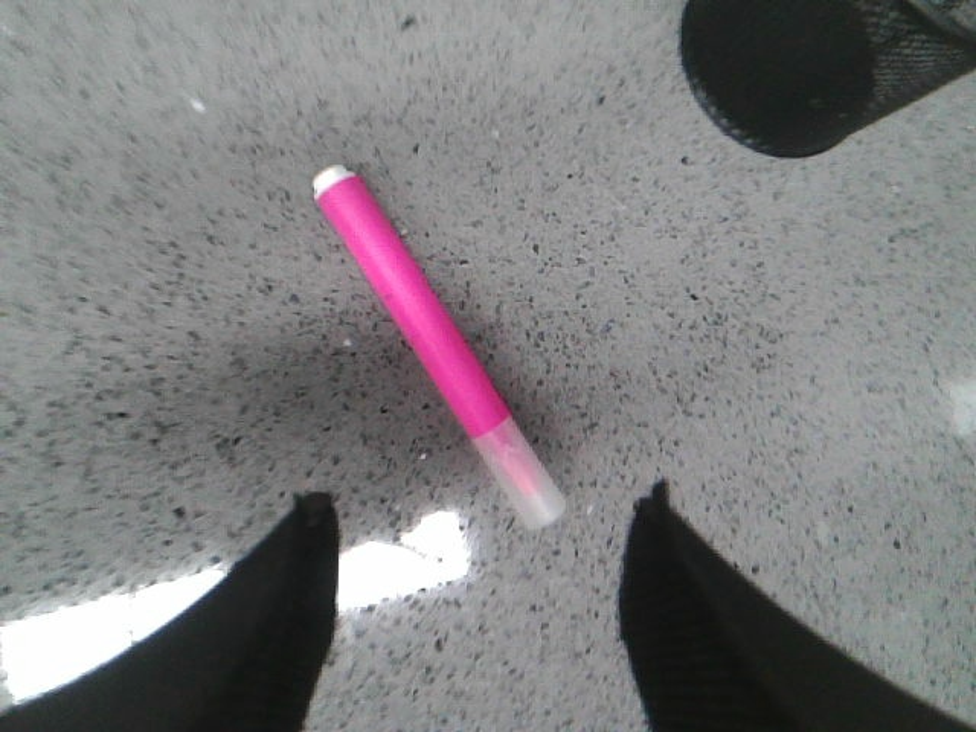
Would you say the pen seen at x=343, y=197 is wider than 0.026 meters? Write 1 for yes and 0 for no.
0
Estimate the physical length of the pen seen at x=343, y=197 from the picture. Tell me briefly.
About 0.133 meters, I think.
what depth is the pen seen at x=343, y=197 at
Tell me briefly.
0.232 meters or so.
